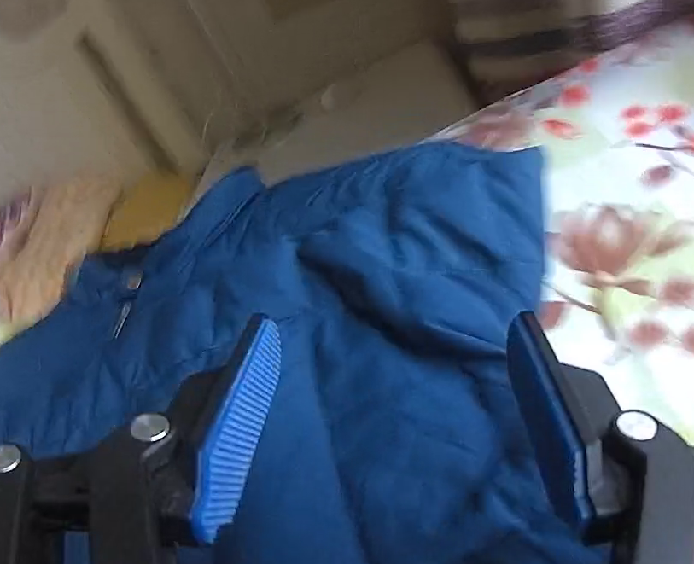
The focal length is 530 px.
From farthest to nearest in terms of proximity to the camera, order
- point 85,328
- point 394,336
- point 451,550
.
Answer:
point 85,328 > point 394,336 > point 451,550

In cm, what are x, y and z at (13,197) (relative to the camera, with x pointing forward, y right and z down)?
(121.8, -90.4, -18.8)

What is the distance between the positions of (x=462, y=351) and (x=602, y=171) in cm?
15.0

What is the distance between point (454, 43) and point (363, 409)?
3.159ft

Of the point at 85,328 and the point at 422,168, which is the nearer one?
the point at 422,168

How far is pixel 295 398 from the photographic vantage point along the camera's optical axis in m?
0.211

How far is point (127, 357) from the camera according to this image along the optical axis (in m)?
0.302

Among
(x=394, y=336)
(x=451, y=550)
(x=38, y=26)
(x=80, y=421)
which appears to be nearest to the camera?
(x=451, y=550)

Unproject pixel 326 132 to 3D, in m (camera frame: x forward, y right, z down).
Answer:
(0.896, -0.037, -0.257)

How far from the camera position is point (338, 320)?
9.15 inches

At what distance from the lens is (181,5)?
95.4 centimetres

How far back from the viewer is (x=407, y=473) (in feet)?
0.524

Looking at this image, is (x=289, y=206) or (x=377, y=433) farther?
(x=289, y=206)

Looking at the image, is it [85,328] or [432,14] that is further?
[432,14]

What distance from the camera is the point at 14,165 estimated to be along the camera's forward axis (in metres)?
1.162

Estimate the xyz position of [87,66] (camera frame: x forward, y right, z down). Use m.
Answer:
(1.012, -0.589, -0.452)

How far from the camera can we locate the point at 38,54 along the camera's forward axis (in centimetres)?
98.6

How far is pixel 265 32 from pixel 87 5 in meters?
0.397

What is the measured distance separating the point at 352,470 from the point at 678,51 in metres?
0.337

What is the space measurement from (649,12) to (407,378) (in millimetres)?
321

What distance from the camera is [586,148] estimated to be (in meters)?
0.284

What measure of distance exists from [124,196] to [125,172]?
0.196 ft

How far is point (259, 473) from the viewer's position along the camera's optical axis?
191 millimetres
